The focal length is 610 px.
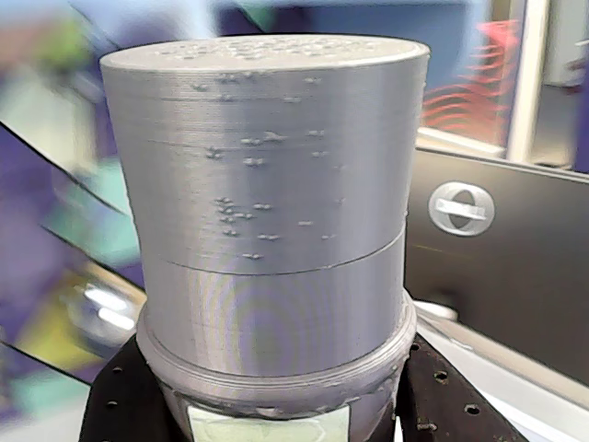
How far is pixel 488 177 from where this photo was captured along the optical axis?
0.580 m

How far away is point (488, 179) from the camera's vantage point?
1.903ft

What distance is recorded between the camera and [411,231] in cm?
63.8
